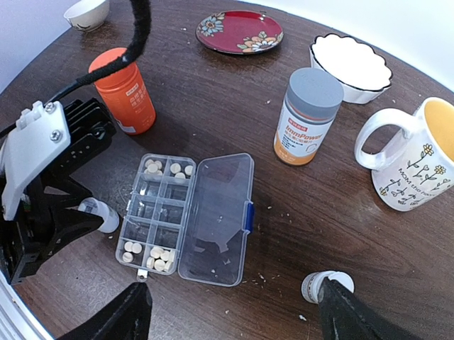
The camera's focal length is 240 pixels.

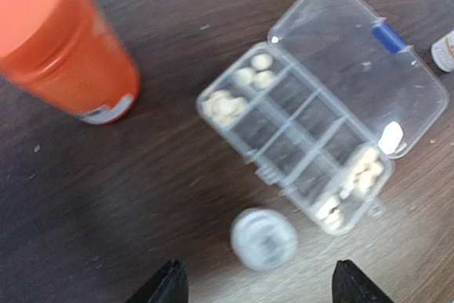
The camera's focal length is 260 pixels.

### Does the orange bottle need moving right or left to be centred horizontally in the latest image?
right

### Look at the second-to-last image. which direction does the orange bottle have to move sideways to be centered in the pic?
right

